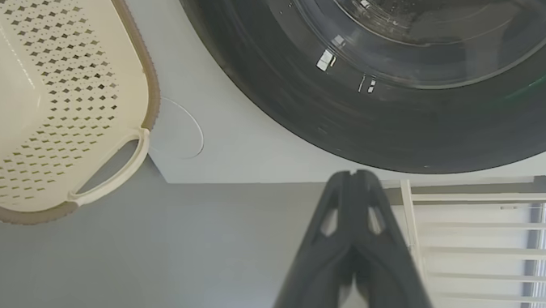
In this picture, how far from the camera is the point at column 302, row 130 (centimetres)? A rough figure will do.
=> 42 centimetres
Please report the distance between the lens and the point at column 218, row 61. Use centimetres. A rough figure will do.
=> 40 centimetres
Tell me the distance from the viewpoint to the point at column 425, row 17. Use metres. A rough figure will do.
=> 0.37 metres
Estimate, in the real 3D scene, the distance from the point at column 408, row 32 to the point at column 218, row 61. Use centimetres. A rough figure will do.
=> 19 centimetres
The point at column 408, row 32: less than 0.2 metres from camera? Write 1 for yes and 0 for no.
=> 0
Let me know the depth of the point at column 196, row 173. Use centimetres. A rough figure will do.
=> 61 centimetres
